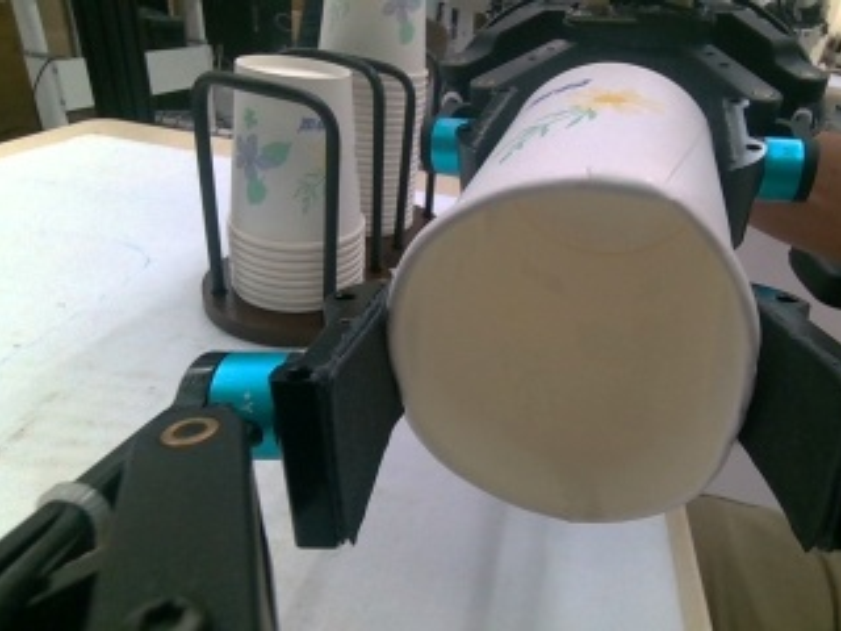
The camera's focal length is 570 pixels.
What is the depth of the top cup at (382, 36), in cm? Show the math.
Actual size ≈ 6.1 cm
Endpoints: (321, 36), (424, 36)
Apparent size = 424 - 321 = 103 px
Distance = focal length · actual size / apparent size = 570 · 6.1 / 103 = 33.8 cm
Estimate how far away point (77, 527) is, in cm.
6.1
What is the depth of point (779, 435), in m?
0.083
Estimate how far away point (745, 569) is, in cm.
32.1
